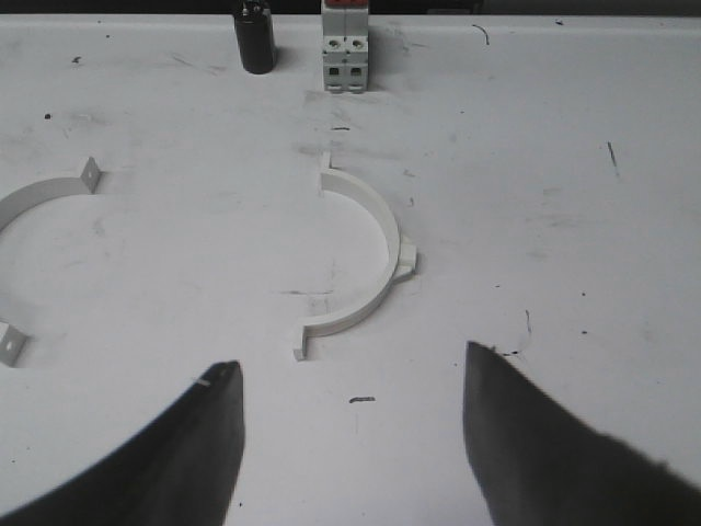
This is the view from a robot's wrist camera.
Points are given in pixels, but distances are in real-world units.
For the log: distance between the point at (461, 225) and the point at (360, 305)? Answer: approximately 10.0cm
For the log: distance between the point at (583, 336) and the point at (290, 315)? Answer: approximately 18.6cm
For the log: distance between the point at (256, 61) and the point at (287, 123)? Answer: approximately 6.3cm
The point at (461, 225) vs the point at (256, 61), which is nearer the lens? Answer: the point at (461, 225)
